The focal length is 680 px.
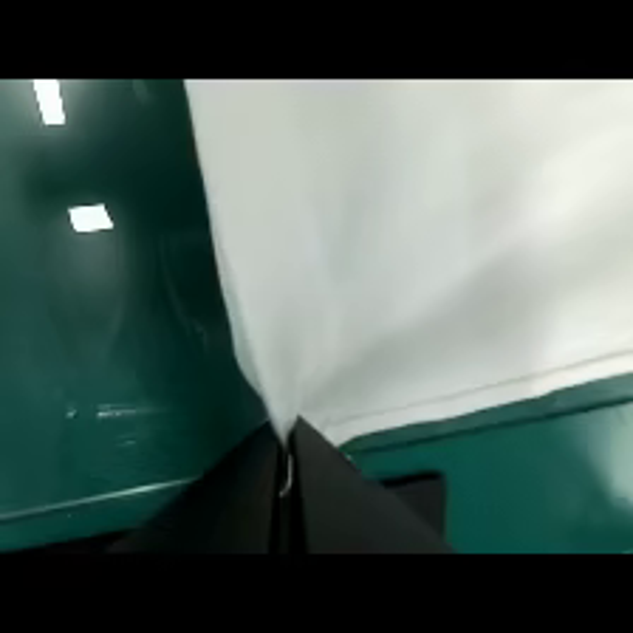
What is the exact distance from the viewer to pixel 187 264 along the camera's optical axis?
0.199 meters

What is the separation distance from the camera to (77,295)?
0.198m

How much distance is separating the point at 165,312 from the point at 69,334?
2.9cm

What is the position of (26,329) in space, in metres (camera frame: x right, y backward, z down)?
(-0.079, -0.200, 0.001)

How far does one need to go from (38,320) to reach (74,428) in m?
0.040

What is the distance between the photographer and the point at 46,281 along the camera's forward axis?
0.194 metres

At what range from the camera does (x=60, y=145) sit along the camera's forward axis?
177 millimetres

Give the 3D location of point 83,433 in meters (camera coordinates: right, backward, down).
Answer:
(-0.069, -0.221, 0.035)

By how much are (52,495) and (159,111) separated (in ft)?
0.439

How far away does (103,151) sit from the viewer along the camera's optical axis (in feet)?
0.590

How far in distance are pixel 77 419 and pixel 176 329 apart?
45mm

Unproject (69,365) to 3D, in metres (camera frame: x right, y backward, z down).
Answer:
(-0.069, -0.209, 0.012)

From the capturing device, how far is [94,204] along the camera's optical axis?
0.611 ft

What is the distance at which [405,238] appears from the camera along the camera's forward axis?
207 mm

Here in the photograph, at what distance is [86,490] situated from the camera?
0.231 meters

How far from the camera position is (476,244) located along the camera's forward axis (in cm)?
21.4

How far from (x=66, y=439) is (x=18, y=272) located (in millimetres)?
60
